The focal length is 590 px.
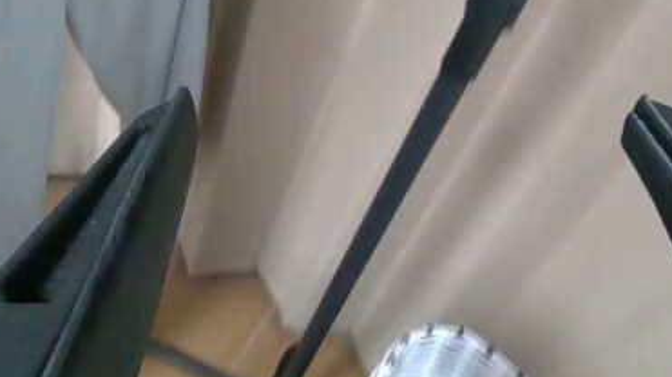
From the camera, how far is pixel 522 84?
657mm

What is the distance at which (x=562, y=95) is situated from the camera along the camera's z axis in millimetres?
649

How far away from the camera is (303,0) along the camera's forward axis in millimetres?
676

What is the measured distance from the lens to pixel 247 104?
0.810 meters

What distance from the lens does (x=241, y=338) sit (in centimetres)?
95.4

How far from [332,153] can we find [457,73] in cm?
44.0

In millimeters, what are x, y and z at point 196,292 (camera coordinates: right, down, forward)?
(-223, 166, 979)

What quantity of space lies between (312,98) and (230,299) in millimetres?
392

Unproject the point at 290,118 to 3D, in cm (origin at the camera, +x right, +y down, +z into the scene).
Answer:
(-6.1, -9.6, 80.7)

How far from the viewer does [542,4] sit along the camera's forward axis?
59.0cm

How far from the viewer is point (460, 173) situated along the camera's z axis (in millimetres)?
769

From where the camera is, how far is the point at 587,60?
0.612 meters

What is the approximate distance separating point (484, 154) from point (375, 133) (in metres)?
0.141

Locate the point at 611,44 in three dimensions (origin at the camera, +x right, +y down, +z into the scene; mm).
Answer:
(290, -151, 591)

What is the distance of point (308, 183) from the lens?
0.860 meters

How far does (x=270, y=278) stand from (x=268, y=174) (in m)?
0.210

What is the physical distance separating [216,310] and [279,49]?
454mm

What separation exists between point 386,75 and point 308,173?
0.218 m
